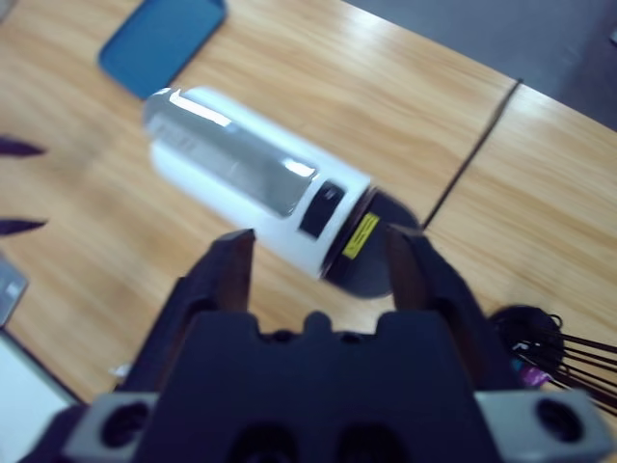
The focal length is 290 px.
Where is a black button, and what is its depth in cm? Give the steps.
Location: (331, 193)
Edge pixels: (307, 233), (335, 185)
Apparent span = sqrt((335 - 307)^2 + (233 - 185)^2) = 56 px
Actual span: about 4.4 cm
Depth = focal length * actual span / apparent span = 290 * 4.4 / 56 = 22.8 cm
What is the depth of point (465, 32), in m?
1.23
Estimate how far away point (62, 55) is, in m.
0.54
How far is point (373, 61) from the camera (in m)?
0.47
